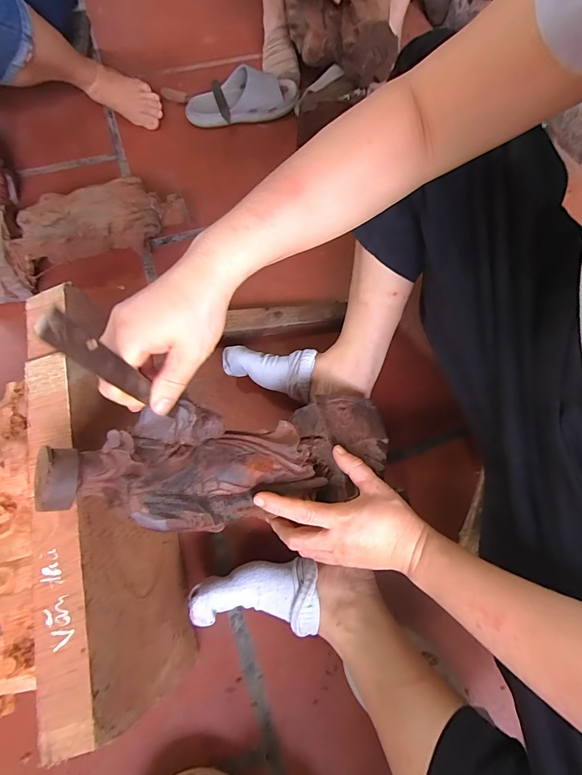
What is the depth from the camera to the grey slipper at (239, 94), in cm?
82.9
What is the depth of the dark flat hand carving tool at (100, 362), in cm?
26.4
